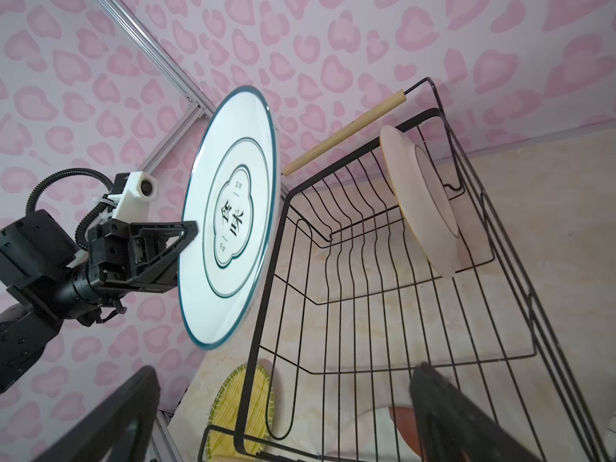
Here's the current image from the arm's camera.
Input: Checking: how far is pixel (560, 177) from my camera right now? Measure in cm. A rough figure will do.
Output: roughly 41cm
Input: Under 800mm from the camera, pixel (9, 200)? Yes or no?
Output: yes
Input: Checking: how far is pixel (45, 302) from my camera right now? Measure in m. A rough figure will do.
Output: roughly 0.27m
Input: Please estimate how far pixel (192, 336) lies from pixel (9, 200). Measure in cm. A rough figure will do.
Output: roughly 61cm
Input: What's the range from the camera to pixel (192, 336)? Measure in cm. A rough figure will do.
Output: roughly 21cm
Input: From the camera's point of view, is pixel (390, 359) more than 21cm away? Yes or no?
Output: yes
